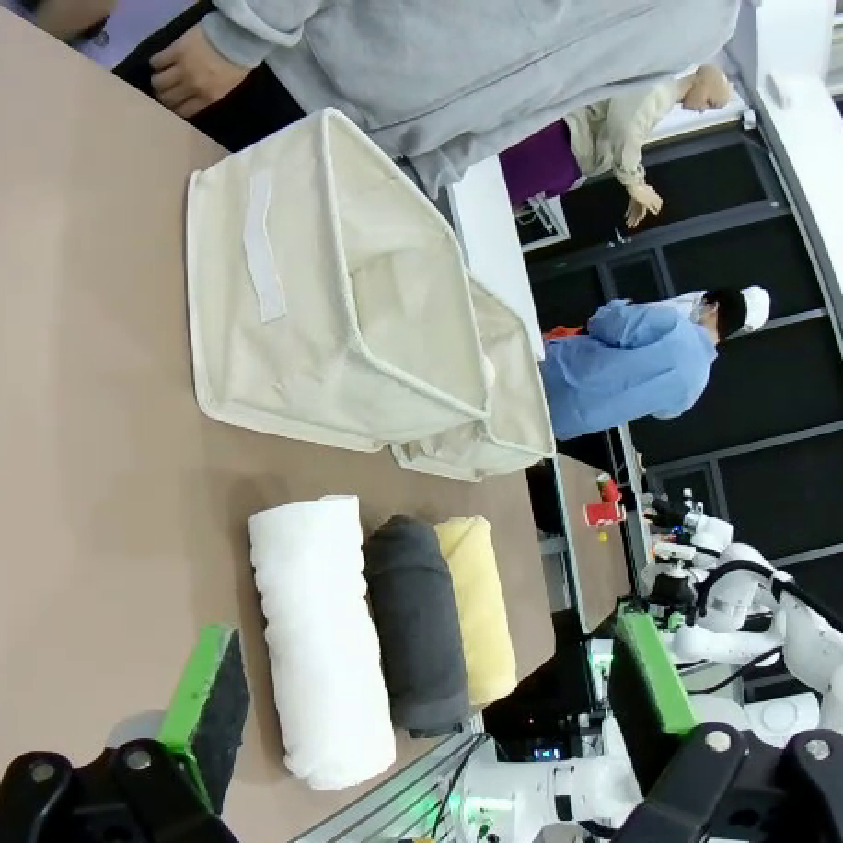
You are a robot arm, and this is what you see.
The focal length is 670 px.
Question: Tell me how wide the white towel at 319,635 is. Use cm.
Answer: roughly 8 cm

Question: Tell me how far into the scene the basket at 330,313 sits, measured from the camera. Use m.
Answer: roughly 0.43 m

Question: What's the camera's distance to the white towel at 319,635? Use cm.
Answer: roughly 44 cm

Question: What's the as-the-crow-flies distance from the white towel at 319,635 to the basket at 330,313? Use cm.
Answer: roughly 22 cm

